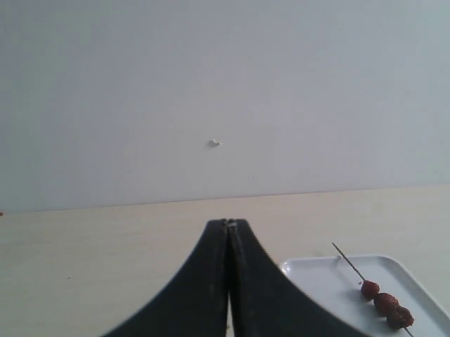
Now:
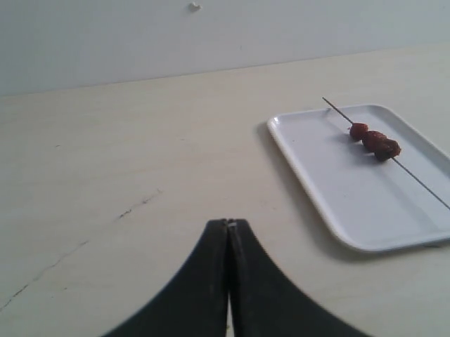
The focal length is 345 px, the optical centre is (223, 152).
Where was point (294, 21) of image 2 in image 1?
[305, 159]
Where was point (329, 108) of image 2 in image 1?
[339, 256]
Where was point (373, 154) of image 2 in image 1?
[385, 320]
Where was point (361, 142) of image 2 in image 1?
[372, 302]
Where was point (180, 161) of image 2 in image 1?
hidden
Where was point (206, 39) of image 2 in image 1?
[222, 170]
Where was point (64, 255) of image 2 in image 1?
out of view
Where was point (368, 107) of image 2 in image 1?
[378, 258]
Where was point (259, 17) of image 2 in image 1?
[273, 155]
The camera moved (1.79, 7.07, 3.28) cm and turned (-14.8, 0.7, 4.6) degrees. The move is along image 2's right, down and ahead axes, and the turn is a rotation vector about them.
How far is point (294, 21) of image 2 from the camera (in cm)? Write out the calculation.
Match in image 1: (305, 159)
Lens distortion: small
Corrected for the turn = (305, 159) rotated by (14.8, -0.7, -4.6) degrees = (300, 62)
Disparity in y = 62 - 21 = 41 px
Pixels from centre = 62 - 152 = -90 px
Depth = (focal length * move down - pixels from centre * move ahead) / disparity = (345 * 7.07 - (-90) * 3.28) / 41 = (2439.15 - (-295.2)) / 41 = 2734.35 / 41 = 66.7 cm
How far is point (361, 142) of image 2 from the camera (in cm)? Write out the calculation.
Match in image 1: (372, 302)
Lens distortion: small
Corrected for the turn = (372, 302) rotated by (14.8, -0.7, -4.6) degrees = (364, 193)
Disparity in y = 193 - 142 = 51 px
Pixels from centre = 193 - 152 = 41 px
Depth = (focal length * move down - pixels from centre * move ahead) / disparity = (345 * 7.07 - 41 * 3.28) / 51 = (2439.15 - 134.48) / 51 = 2304.67 / 51 = 45.2 cm
